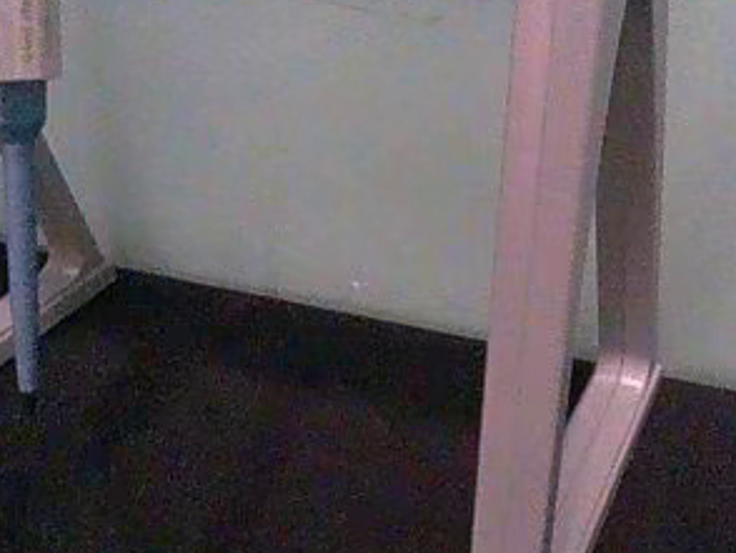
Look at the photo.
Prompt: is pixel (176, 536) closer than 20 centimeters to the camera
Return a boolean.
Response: false

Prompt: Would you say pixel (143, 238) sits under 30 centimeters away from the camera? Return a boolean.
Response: false

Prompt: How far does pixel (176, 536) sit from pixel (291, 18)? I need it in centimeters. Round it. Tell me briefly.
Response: Roughly 22 centimeters in a straight line.

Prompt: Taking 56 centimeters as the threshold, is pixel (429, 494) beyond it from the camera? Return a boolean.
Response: false

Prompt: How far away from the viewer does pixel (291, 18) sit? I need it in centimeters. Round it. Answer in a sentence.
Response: Pixel (291, 18) sits about 42 centimeters away.

